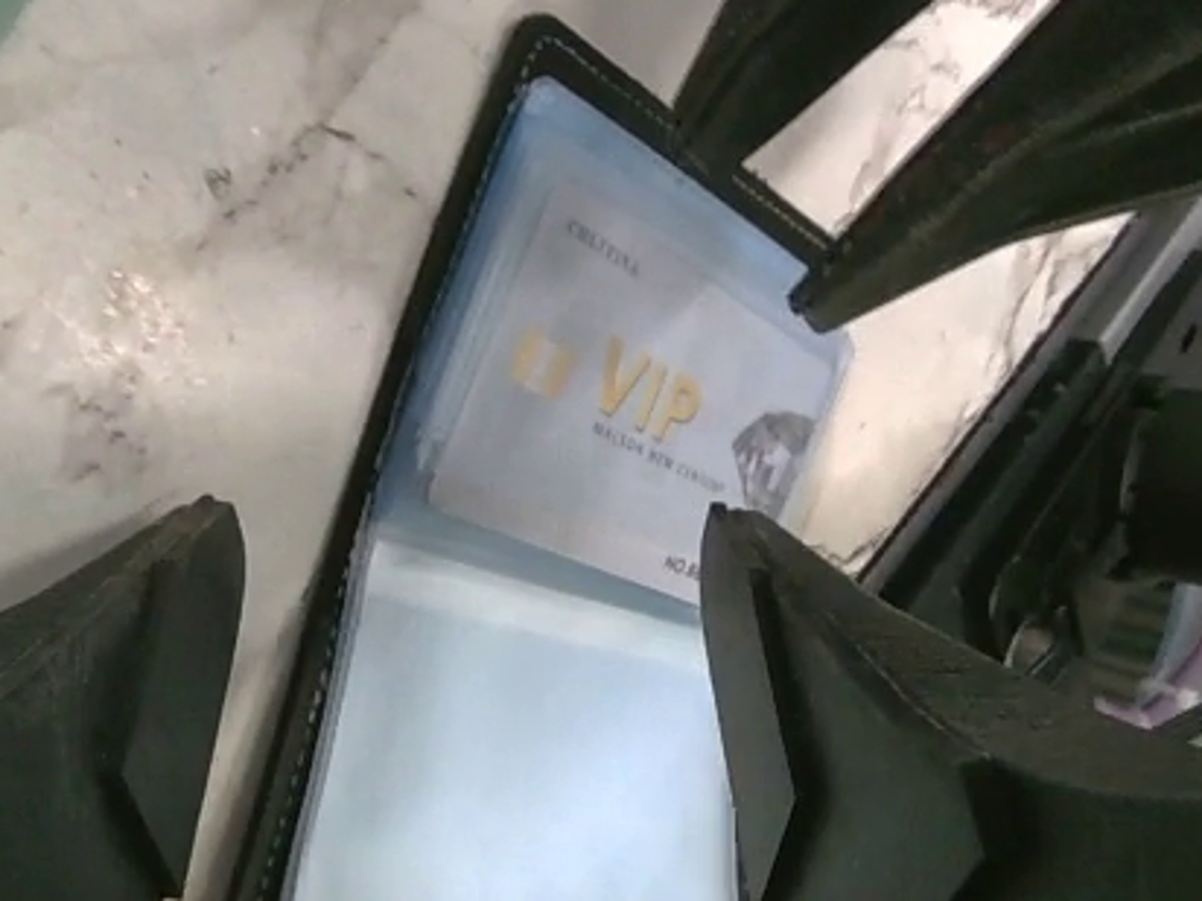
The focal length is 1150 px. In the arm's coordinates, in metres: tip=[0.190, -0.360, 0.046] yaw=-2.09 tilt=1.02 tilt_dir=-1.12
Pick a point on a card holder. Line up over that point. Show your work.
Card holder: at (579, 610)
Going straight down, the gripper lands at: (329, 500)
Offset right in the image ≈ 0.048 m
Offset up in the image ≈ -0.025 m
Image right, in the arm's axes = (cos(yaw), sin(yaw)) = (cos(-2.09), sin(-2.09)) = (-0.496, -0.868)
Image up, in the arm's axes = (-sin(yaw), cos(yaw)) = (0.868, -0.496)
Move = offset right · image right + offset up · image up = 0.048 · (-0.496, -0.868) + (-0.025) · (0.868, -0.496) = (-0.046, -0.029) m
Target = tip + move = (0.190, -0.360) + (-0.046, -0.029) = (0.144, -0.389) m
Distance to move = √((-0.046)² + (-0.029)²) = 0.054 m
Lined up before moving (within 0.02 m)? 0.054 ≥ 0.02, so no
